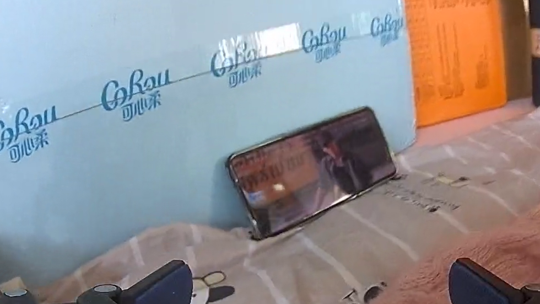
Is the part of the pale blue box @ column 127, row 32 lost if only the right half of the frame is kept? yes
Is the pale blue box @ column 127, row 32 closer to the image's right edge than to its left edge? no
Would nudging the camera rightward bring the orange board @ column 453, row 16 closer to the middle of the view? yes
